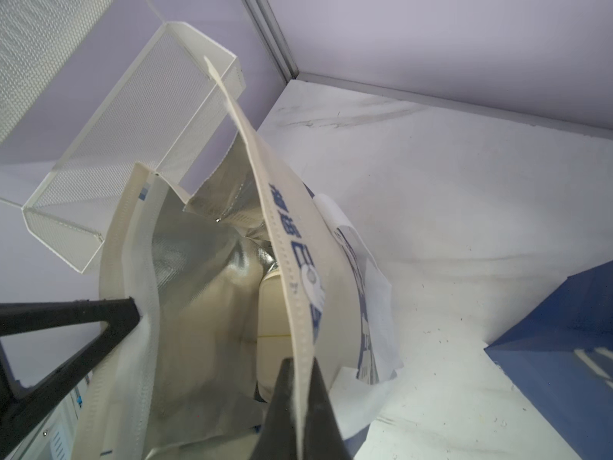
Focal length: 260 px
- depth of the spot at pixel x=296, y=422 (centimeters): 6.4
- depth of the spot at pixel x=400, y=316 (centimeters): 32.4
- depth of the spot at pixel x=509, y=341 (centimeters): 24.0
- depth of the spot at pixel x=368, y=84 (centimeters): 48.1
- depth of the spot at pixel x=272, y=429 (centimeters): 6.4
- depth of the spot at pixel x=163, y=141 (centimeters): 42.8
